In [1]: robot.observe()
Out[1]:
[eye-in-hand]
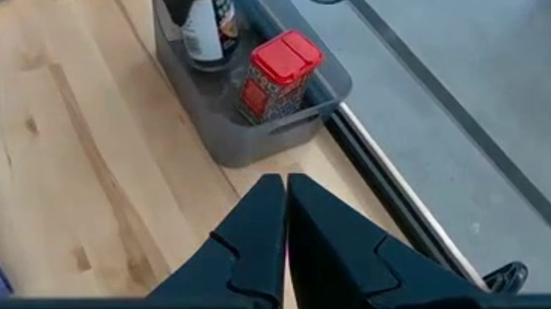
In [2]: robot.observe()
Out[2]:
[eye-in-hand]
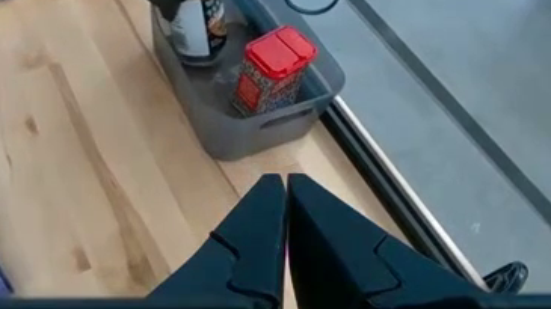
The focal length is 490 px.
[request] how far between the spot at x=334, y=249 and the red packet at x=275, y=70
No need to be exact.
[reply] 15 inches
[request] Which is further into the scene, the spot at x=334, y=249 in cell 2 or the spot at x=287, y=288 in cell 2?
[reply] The spot at x=287, y=288 in cell 2
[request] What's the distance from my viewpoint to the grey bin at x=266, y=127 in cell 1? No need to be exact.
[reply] 17 inches
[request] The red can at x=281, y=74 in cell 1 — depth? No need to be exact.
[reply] 18 inches
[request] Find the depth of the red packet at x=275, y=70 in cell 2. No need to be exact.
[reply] 18 inches
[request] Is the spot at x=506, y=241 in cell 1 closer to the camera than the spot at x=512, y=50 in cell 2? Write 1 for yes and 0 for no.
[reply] 1
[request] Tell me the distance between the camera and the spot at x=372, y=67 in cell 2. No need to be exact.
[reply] 75 inches
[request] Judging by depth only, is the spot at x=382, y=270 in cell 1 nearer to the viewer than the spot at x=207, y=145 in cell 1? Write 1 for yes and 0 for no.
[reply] 1
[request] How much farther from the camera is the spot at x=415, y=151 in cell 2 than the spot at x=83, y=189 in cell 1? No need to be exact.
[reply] 50 inches
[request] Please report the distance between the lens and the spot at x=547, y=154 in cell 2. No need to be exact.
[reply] 73 inches
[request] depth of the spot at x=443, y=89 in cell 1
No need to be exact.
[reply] 76 inches
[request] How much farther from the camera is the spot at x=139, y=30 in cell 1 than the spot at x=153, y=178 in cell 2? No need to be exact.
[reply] 4 inches
